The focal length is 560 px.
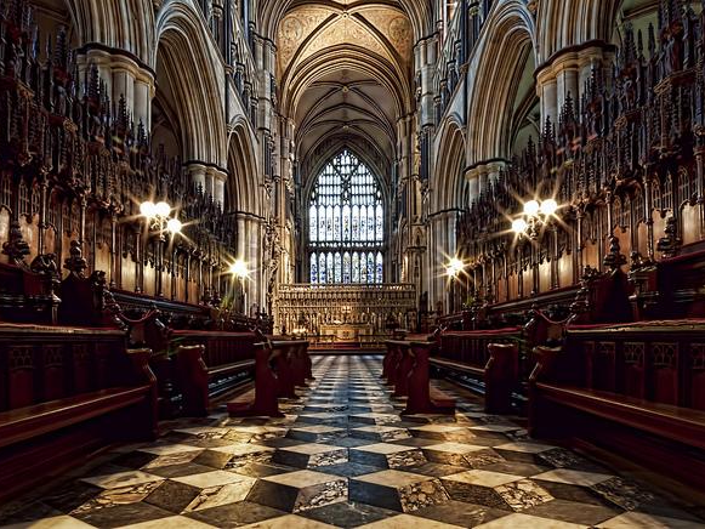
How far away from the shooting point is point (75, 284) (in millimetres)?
4550

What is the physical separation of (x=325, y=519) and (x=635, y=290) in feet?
11.2

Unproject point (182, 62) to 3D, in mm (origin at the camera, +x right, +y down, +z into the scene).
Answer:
(-4339, -5158, 14322)

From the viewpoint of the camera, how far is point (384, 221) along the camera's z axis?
1743 inches

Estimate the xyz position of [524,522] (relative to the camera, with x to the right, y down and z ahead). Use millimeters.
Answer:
(703, 1052, 2313)

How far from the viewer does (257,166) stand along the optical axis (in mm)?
21927

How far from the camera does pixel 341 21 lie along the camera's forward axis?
29010 mm

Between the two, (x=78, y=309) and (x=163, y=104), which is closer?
(x=78, y=309)

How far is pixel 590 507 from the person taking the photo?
248cm

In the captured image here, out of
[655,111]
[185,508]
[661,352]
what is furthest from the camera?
[655,111]

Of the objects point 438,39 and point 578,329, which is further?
point 438,39

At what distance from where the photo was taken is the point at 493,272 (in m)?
14.3

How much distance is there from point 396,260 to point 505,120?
23304 millimetres

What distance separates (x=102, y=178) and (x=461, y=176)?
14.9 meters

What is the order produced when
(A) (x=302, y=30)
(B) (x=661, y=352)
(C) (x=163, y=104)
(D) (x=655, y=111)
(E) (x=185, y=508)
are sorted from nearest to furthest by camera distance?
(E) (x=185, y=508) → (B) (x=661, y=352) → (D) (x=655, y=111) → (C) (x=163, y=104) → (A) (x=302, y=30)

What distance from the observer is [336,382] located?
9.02 metres

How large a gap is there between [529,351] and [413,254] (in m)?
22.1

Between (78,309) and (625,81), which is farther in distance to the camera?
(625,81)

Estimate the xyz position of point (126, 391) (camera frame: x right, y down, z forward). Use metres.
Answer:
(-1.53, 0.86, 3.80)

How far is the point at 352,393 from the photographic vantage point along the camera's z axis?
7.34 meters

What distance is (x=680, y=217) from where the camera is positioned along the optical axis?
661cm

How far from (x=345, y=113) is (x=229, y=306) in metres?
27.5

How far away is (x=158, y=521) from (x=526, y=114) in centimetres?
1832
